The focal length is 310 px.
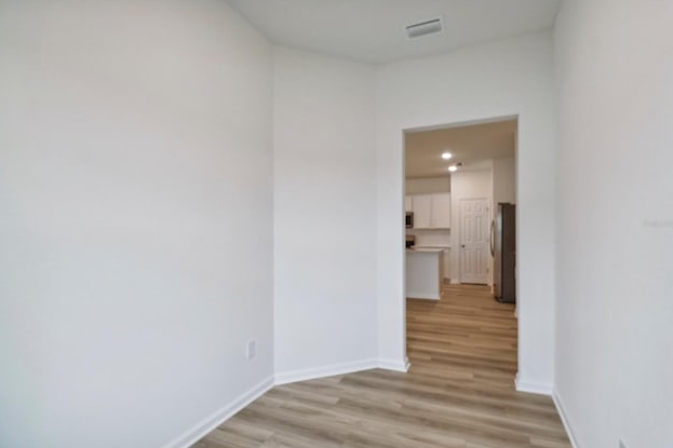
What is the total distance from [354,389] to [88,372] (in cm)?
185

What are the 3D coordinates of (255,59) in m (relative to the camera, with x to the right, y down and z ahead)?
(-0.65, -1.31, 2.51)

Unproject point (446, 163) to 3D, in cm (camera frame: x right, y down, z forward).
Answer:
(239, -131, 684)

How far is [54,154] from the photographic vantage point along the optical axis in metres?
1.29

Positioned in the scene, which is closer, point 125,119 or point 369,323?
point 125,119

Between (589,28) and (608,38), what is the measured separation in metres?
0.33

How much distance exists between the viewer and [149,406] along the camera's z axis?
1685mm

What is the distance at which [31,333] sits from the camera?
1.23 meters

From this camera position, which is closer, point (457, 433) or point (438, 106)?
point (457, 433)

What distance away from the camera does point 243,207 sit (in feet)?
7.74

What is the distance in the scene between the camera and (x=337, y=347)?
2.87 m

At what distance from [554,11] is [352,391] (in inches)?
127

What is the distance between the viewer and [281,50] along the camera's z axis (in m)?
2.74

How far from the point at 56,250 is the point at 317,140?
1996mm

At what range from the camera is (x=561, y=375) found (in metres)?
2.20

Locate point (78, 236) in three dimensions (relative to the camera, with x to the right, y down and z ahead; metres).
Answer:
(-1.13, 0.06, 1.37)

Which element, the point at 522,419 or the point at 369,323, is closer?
the point at 522,419

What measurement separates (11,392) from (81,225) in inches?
26.3

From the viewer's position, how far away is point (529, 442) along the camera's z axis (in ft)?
6.23

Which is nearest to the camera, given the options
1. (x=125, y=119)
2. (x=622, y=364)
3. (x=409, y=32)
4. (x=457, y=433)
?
(x=622, y=364)

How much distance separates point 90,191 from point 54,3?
0.78 m

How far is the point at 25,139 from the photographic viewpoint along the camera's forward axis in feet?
3.98

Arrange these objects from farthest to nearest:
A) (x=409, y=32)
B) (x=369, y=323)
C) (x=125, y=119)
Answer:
(x=369, y=323) > (x=409, y=32) > (x=125, y=119)
